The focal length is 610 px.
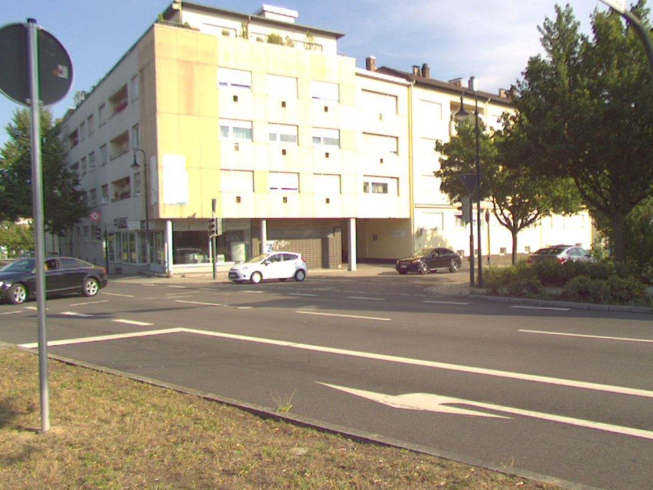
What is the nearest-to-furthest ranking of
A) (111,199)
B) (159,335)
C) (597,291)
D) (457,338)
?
(457,338) < (159,335) < (597,291) < (111,199)

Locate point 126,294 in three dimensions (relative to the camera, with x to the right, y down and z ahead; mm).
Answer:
(-7652, 1850, 24367)

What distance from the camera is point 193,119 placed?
33.5 m

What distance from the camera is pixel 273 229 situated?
38143 millimetres

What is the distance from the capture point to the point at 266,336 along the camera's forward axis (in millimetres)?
10783

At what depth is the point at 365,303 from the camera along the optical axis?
673 inches

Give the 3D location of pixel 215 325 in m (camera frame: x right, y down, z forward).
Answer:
(-2.26, 1.60, 12.74)

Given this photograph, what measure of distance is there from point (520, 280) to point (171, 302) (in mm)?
11396

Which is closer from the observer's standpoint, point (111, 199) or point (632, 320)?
point (632, 320)

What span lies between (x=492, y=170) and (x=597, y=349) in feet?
56.2

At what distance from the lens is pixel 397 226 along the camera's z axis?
43.5 metres

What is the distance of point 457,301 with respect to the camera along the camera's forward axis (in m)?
17.3

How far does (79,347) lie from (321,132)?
1139 inches

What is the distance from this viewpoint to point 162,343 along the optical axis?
10241 mm

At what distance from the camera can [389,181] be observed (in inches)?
1635

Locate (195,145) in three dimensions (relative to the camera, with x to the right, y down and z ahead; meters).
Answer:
(-7.02, -5.17, 33.49)

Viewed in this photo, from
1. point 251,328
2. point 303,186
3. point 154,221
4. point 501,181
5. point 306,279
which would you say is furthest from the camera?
point 303,186

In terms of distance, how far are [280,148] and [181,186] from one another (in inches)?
244

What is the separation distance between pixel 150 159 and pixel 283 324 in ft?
77.0

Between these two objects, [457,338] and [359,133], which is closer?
[457,338]

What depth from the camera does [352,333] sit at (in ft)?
35.6

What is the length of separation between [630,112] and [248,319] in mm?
12222

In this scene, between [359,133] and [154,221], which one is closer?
[154,221]
